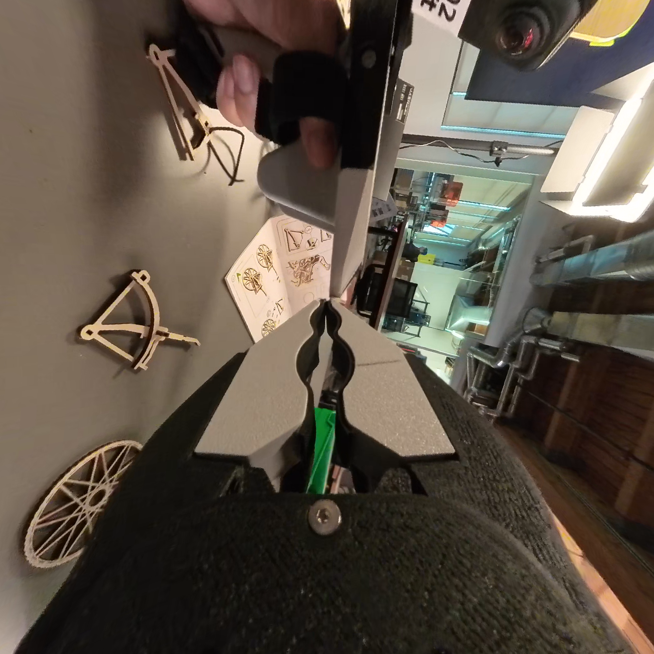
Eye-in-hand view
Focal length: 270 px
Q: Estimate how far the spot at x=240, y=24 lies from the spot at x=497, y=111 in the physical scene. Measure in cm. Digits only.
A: 543
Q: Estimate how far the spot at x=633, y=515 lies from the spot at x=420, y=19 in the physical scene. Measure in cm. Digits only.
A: 531
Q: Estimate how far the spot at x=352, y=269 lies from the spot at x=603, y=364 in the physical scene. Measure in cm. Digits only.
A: 471
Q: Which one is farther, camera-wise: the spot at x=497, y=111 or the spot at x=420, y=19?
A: spot at x=497, y=111
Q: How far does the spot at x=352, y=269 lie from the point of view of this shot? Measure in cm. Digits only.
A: 15
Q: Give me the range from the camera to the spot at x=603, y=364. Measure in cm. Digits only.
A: 338
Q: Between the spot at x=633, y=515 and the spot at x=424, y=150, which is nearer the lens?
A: spot at x=633, y=515
